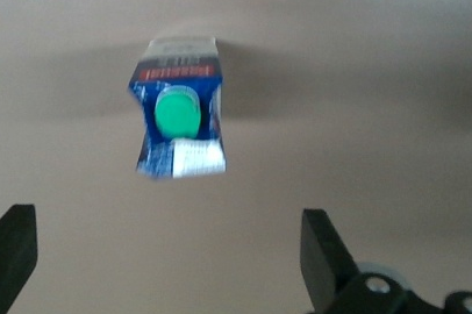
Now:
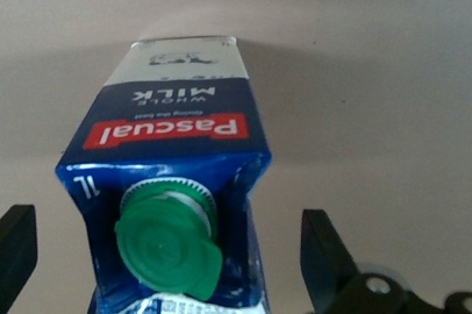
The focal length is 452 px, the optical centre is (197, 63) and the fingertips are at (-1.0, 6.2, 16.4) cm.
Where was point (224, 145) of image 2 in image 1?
[203, 76]
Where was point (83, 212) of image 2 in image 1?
[141, 103]
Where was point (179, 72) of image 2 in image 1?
[181, 52]
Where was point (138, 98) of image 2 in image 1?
[161, 63]
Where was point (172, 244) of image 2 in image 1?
[180, 113]
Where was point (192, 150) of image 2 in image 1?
[188, 79]
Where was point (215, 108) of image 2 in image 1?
[199, 65]
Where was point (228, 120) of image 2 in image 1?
[205, 68]
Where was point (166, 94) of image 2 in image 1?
[175, 61]
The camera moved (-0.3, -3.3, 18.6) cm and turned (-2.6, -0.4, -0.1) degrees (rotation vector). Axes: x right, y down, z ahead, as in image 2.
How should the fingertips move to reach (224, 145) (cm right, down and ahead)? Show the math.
Same point in image 1: (203, 76)
Lens distortion: small
Corrected for the turn = (203, 76) rotated by (2.6, 0.4, 0.1) degrees = (206, 55)
Shift in y = 55 - 145 = -90 px
Pixels from centre = 55 - 63 = -8 px
Depth = (focal length × move down - pixels from centre × move ahead) / shift = (452 × (-3.3) - (-8) × 18.6) / (-90) = (-1491.6 - (-148.8)) / (-90) = -1342.8 / (-90) = 14.9 cm
Right of the camera = (x - centre x) × depth / focal length = (224 - 197) × 14.9 / 452 = 0.9 cm
Down from the camera = (y - centre y) × depth / focal length = (145 - 63) × 14.9 / 452 = 2.7 cm
From the fingertips = (right, down, depth) - fingertips = (0.9, 2.7, 14.9) - (-1.0, 6.2, 16.4) = (1.9, -3.5, -1.5) cm
Between the fingers? no
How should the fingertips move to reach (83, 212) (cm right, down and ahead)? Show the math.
Same point in image 1: (141, 103)
Lens distortion: small
Corrected for the turn = (141, 103) rotated by (2.6, 0.4, 0.1) degrees = (144, 82)
Shift in y = 82 - 212 = -130 px
Pixels from centre = 82 - 63 = 19 px
Depth = (focal length × move down - pixels from centre × move ahead) / shift = (452 × (-3.3) - 19 × 18.6) / (-130) = (-1491.6 - 353.4) / (-130) = -1845 / (-130) = 14.2 cm
Right of the camera = (x - centre x) × depth / focal length = (83 - 197) × 14.2 / 452 = -3.6 cm
Down from the camera = (y - centre y) × depth / focal length = (212 - 63) × 14.2 / 452 = 4.7 cm
From the fingertips = (right, down, depth) - fingertips = (-3.6, 4.7, 14.2) - (-1.0, 6.2, 16.4) = (-2.6, -1.5, -2.2) cm
Between the fingers? maybe
